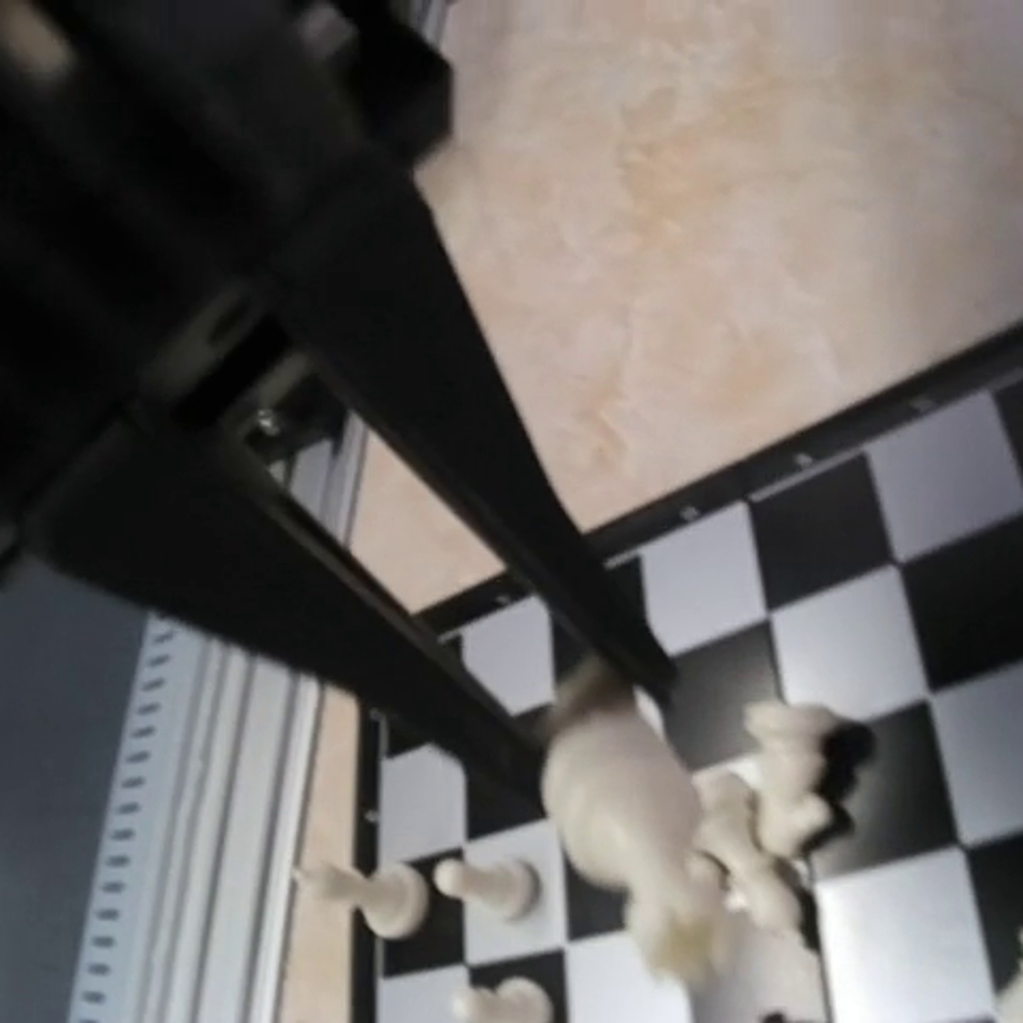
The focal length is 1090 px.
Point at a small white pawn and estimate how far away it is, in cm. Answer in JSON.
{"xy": [793, 815], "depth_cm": 21.1}
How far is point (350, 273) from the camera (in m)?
0.120
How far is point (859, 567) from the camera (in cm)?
23.5
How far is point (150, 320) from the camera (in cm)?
11.4
